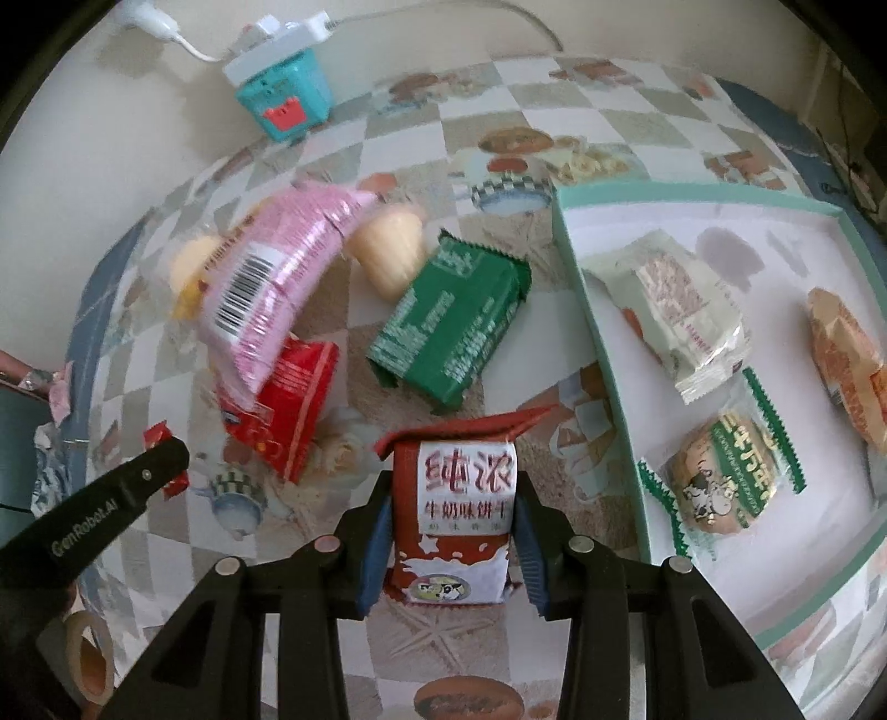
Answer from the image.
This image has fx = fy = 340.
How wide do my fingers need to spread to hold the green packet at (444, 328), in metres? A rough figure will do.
Around 0.04m.
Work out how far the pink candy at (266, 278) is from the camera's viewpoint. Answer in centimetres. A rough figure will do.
Around 11cm.
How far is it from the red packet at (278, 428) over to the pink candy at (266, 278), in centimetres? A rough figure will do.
Around 6cm.
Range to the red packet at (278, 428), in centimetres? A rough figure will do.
Around 14cm.
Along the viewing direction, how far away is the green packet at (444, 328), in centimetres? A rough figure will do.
Around 13cm.
